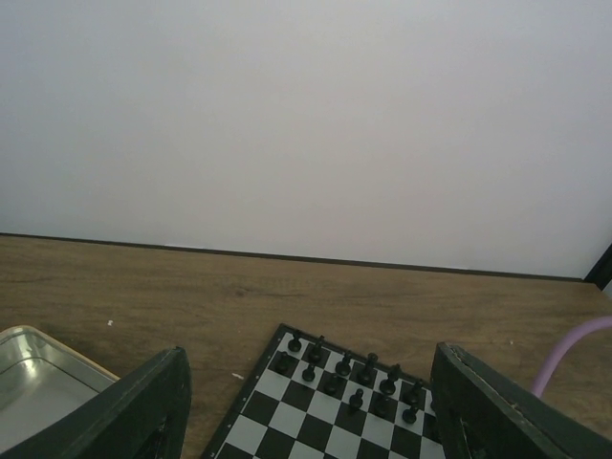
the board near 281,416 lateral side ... left
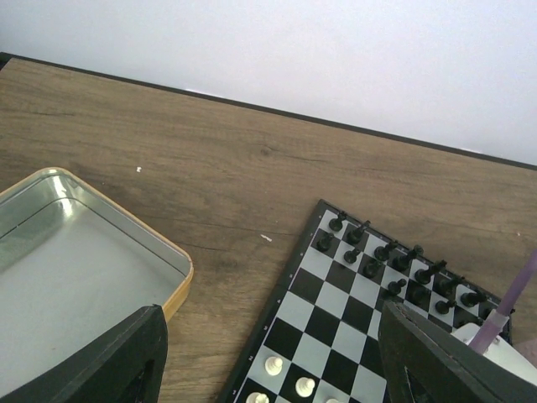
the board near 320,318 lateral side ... right
